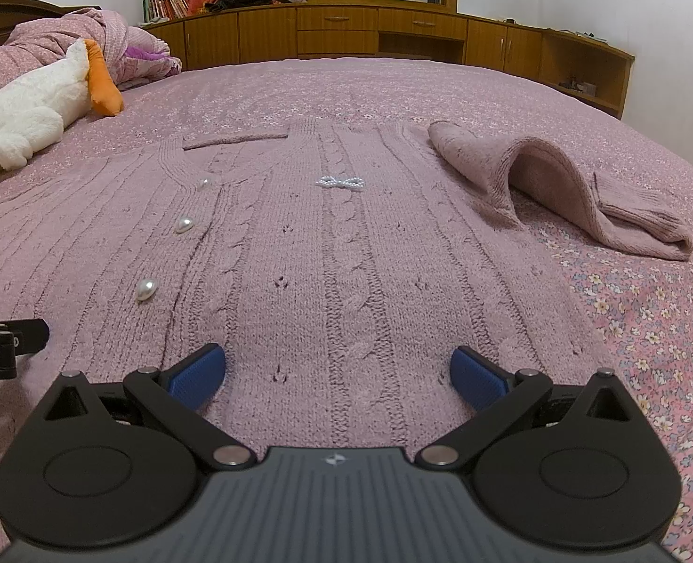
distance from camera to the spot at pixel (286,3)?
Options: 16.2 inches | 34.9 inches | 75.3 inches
75.3 inches
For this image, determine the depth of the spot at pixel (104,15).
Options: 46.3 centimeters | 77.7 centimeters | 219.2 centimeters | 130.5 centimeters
77.7 centimeters
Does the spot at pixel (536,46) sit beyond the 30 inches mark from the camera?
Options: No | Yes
Yes
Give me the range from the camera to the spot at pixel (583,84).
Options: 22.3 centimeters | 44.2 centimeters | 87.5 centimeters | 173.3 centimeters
173.3 centimeters
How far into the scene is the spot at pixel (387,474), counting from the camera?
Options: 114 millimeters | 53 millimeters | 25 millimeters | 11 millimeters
53 millimeters
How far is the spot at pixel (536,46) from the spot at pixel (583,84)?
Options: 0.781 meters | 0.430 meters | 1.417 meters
0.430 meters
